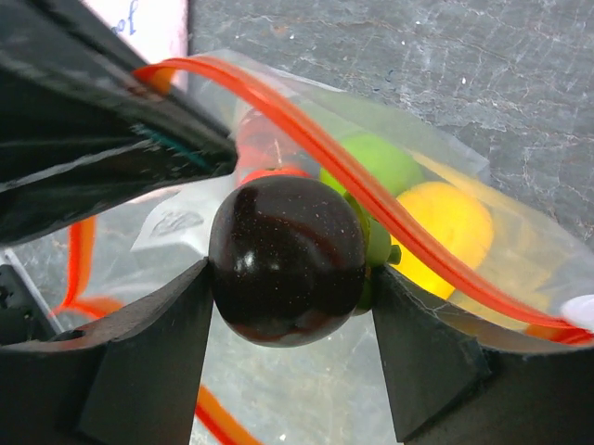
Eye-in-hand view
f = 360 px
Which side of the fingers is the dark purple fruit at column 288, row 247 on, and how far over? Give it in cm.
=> 0.1 cm left.
